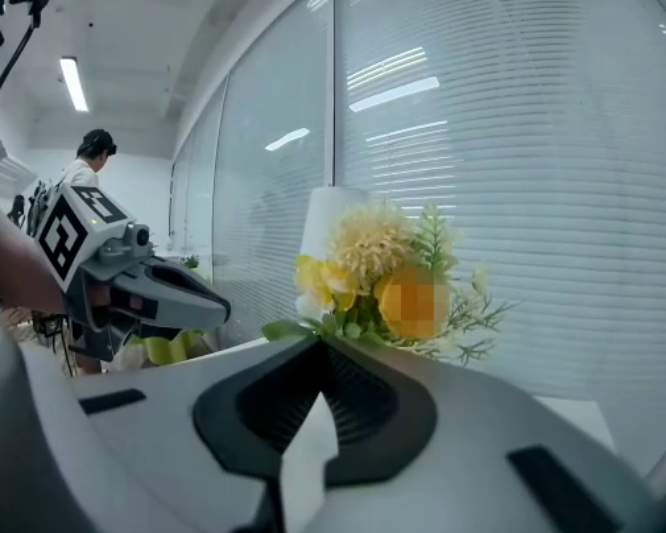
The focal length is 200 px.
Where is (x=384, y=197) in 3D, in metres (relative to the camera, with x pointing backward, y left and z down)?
(-0.440, -0.122, -0.159)

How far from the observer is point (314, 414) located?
29.3 cm

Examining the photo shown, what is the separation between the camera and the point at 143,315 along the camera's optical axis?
12.5cm

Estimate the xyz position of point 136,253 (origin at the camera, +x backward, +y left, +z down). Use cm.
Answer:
(-14.3, 19.1, -0.7)

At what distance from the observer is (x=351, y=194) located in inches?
12.46

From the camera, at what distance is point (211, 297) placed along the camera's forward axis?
0.550ft

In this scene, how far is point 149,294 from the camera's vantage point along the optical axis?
12.4cm

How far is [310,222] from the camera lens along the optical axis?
1.013 ft

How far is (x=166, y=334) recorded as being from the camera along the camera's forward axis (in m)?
0.168

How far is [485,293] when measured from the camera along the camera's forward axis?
0.329 metres

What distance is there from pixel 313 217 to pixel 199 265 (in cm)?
156.7

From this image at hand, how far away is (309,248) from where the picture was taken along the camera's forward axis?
307mm

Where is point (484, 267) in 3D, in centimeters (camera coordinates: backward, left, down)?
(-32.7, -28.1, 0.7)
